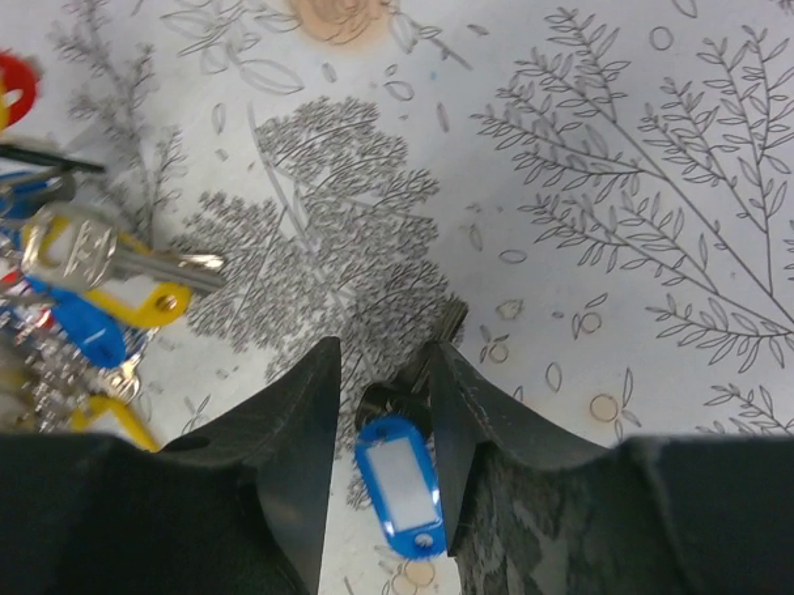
For a person standing where the camera is and facing the same way, which hand, left or right, is nearer to the silver key at (x=98, y=258)? Format: JSON
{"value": "left"}
With the gripper at the image centre, which of its sides is more likely to bump the silver key at (x=98, y=258), left or right? Format: JSON
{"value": "left"}
A scan reads the image's pixels row by row starting from the bottom. Which does it reach first, the blue tag at (x=391, y=454) or the silver key at (x=98, y=258)? Format: JSON
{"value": "the blue tag"}
